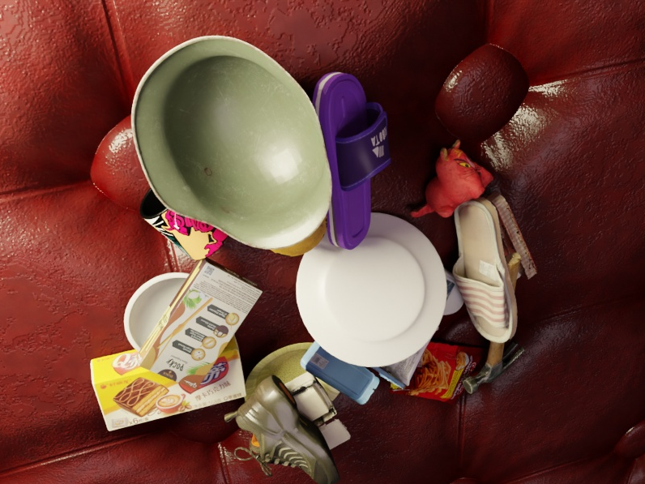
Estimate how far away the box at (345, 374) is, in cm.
127.5
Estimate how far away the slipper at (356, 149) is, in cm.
103.9
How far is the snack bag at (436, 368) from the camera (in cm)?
142.4
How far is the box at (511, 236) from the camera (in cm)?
124.9
